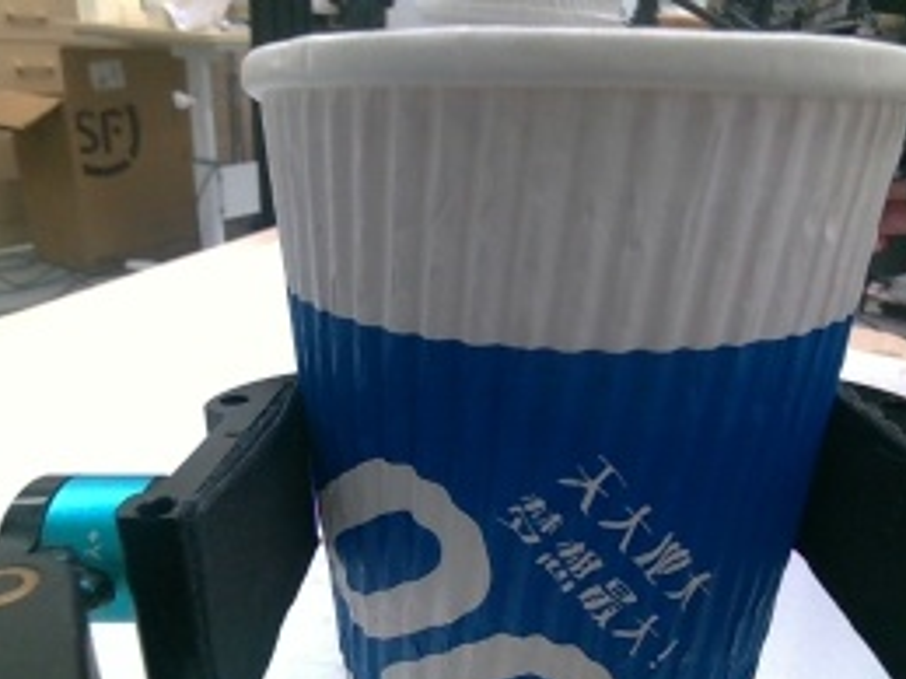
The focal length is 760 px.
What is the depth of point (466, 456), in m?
0.072
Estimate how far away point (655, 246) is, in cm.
6.2
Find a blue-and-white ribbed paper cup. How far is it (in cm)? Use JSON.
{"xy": [582, 201], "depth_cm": 6.0}
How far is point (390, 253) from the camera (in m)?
0.067
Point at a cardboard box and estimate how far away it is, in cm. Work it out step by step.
Location: (103, 138)
Edges: (74, 49), (101, 264)
Span in pixels = √((101 - 74)² + (264 - 49)²) = 217 px
Actual span ≈ 61.1 cm
Distance = focal length × actual span / span in pixels = 760 × 61.1 / 217 = 214.0 cm
